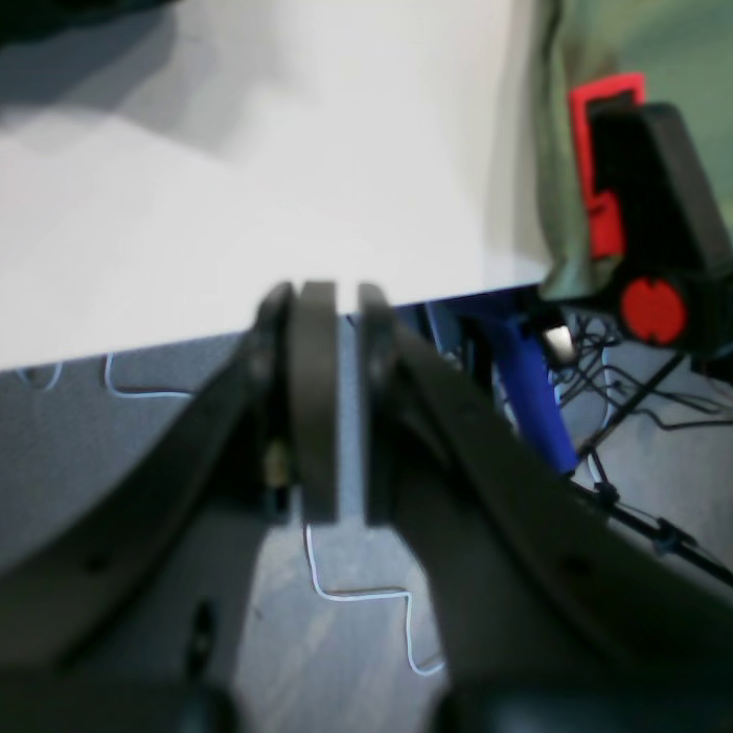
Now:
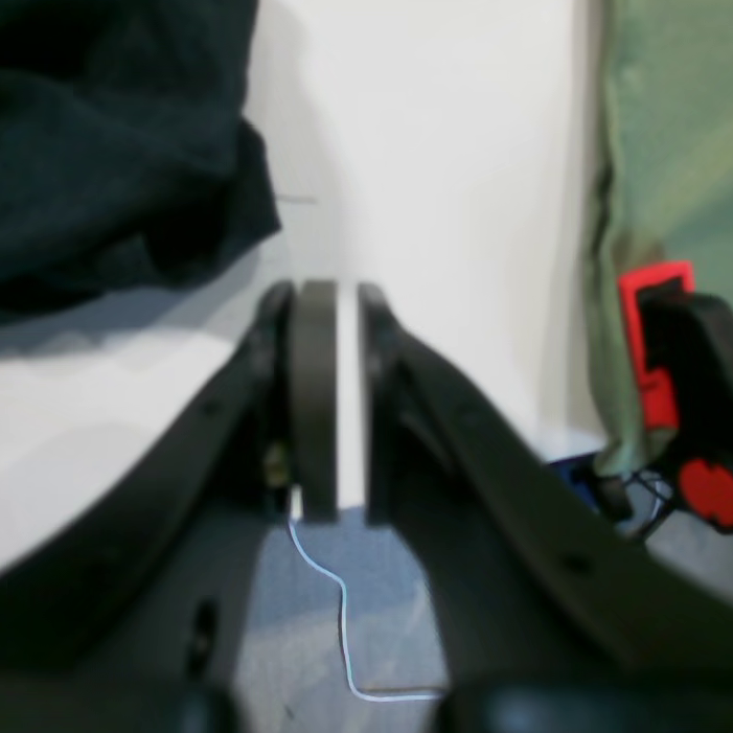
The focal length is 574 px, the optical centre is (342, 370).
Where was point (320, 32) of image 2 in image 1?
out of view
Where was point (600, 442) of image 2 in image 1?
[545, 268]
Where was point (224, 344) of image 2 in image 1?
[142, 131]
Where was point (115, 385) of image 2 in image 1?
[20, 169]
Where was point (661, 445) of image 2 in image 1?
[606, 276]
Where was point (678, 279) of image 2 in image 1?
[630, 92]
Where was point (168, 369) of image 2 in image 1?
[81, 157]
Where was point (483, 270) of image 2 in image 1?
[427, 71]
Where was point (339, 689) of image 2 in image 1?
[305, 591]
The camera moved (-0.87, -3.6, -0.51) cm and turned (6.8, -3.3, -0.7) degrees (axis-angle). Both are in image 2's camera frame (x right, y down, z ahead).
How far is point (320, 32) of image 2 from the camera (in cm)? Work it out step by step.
Same point in image 1: out of view, so can't triangulate
Estimated depth ≈ 15.8 cm
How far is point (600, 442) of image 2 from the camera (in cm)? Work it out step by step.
Same point in image 1: (545, 268)
Lens distortion: small
Corrected for the turn = (545, 268) rotated by (-6.8, 3.3, 0.7) degrees = (581, 338)
Shift in y = 338 - 442 = -104 px
Pixels from centre = 338 - 370 = -32 px
Depth = (focal length · move down - pixels from centre · move ahead) / shift = (574 · (-3.6) - (-32) · (-0.51)) / (-104) = (-2066.4 - 16.32) / (-104) = -2082.72 / (-104) = 20.0 cm
